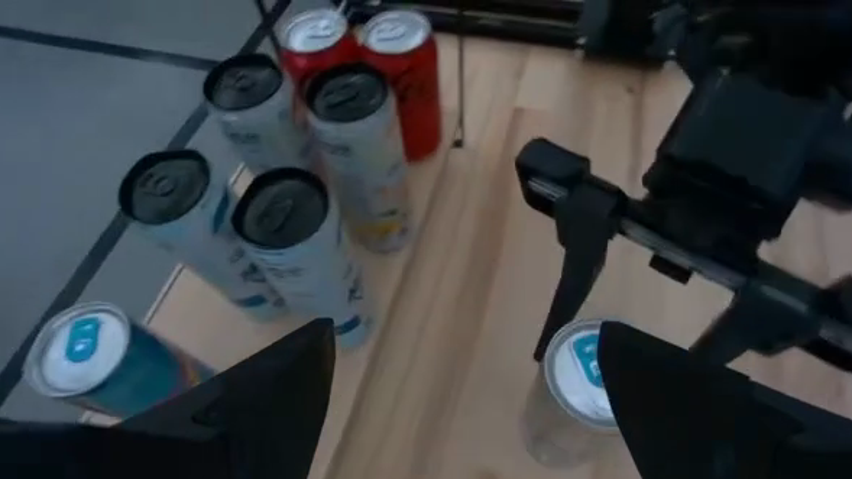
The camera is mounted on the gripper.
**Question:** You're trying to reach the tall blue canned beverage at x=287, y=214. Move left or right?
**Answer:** Left

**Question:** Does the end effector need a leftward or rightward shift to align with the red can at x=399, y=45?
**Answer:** Left

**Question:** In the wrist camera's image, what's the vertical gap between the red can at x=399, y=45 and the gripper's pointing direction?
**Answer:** Up: 9.2 cm

